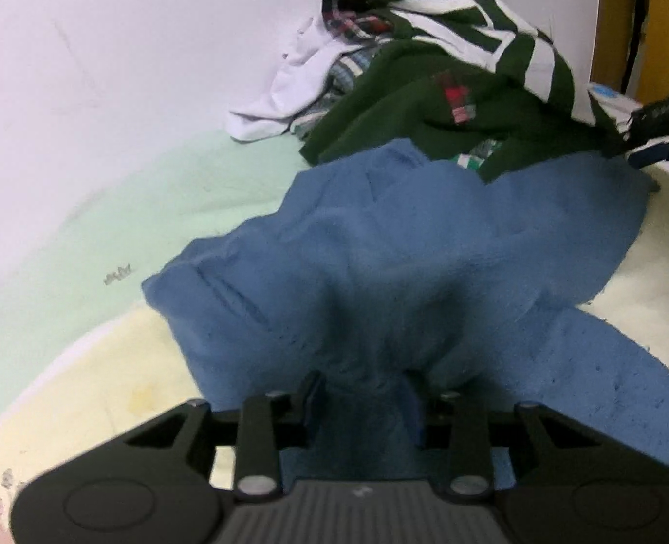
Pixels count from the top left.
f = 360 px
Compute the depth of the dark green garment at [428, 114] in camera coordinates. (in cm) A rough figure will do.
28 cm

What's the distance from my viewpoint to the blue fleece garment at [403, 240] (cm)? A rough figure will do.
21 cm

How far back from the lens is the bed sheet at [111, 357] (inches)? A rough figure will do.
9 in

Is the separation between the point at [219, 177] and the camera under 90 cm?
yep

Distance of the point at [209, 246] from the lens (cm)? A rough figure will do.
26 cm

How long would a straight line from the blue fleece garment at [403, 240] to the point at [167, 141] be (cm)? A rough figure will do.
35 cm

